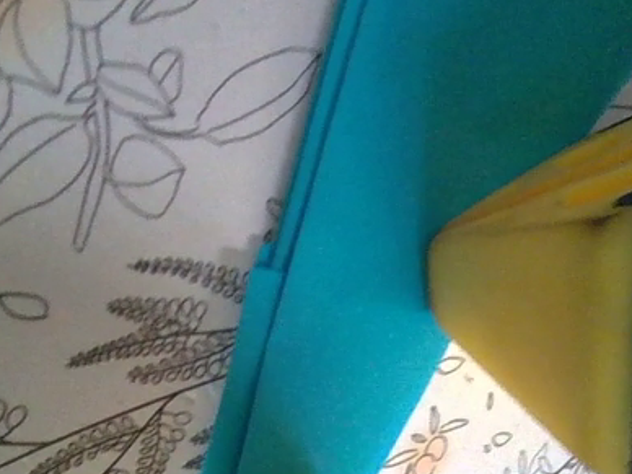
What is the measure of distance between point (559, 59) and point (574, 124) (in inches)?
0.48

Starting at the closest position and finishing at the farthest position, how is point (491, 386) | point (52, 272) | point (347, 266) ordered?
point (52, 272) → point (347, 266) → point (491, 386)

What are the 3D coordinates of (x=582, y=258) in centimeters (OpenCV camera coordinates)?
(3.0, 0.2, 7.1)

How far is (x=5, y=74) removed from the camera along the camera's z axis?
0.223ft

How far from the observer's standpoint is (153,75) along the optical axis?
0.077 m

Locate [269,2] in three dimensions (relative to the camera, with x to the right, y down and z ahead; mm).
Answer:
(-6, -30, 84)

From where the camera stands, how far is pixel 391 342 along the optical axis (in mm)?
99

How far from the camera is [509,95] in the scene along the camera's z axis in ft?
0.352

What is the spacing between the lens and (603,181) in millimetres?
75

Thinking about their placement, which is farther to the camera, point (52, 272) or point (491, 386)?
point (491, 386)

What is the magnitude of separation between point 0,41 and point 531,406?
7.7cm

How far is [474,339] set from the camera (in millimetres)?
92

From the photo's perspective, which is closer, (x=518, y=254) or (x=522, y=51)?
(x=518, y=254)

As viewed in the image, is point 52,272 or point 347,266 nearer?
point 52,272

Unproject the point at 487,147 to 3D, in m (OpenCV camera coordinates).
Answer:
(0.028, -0.015, 0.106)

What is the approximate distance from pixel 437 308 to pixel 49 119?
0.062 m

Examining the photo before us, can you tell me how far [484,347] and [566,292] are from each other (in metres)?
0.019

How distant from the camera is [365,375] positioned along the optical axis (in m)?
0.097

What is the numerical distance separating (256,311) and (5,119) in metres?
0.038

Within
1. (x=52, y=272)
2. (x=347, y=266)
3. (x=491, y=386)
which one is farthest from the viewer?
(x=491, y=386)

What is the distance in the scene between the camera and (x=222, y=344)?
3.36 inches

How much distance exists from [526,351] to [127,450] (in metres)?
0.053

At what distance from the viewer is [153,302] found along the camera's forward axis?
0.261 feet
